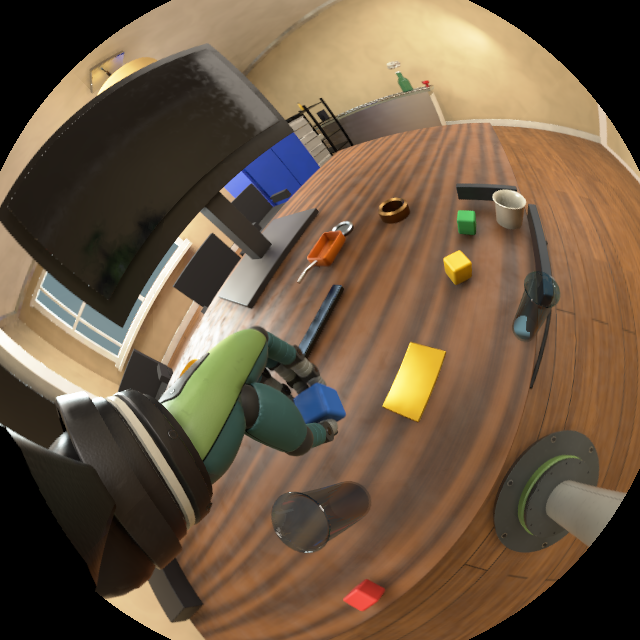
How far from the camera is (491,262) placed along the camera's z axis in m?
0.232

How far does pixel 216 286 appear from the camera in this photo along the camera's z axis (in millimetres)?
1376

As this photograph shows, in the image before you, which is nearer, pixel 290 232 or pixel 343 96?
pixel 290 232

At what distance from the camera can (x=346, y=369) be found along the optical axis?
289mm

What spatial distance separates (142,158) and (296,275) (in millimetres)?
488

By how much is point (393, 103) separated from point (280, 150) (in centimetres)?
191.5

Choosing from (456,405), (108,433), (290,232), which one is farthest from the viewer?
(290,232)

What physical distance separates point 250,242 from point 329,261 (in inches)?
10.90

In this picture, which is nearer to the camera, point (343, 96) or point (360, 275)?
point (360, 275)

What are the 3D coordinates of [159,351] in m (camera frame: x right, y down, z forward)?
(-2.645, 0.519, 2.782)

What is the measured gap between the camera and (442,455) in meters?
0.166

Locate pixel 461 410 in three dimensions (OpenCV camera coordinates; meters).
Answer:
(0.153, 0.098, 0.180)

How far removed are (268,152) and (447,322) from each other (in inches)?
98.84

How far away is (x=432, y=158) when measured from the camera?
0.446 meters

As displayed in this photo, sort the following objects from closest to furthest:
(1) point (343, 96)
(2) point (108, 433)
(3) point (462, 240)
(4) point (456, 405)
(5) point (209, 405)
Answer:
(2) point (108, 433), (5) point (209, 405), (4) point (456, 405), (3) point (462, 240), (1) point (343, 96)

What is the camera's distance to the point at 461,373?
7.86 inches

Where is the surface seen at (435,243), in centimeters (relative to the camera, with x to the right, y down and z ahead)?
(19.5, -12.9, 30.6)

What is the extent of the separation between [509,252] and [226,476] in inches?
24.04

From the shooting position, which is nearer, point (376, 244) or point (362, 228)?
point (376, 244)

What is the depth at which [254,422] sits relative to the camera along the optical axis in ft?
0.288

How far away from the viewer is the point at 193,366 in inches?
3.63

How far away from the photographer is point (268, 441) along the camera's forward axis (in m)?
0.093
